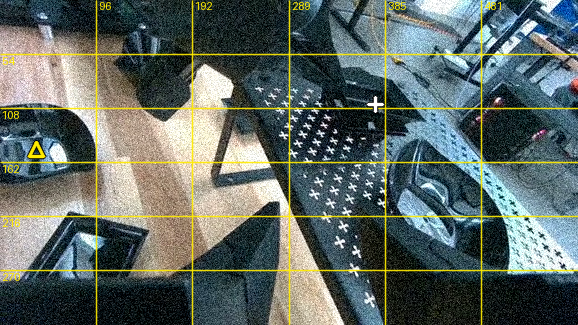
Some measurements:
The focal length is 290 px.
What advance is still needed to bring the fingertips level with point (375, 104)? That'd be 14.9 cm.
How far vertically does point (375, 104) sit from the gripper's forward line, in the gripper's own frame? Should be 1.6 cm up.
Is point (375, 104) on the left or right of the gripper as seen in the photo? Right, as far as I can tell.
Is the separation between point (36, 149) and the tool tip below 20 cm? No.
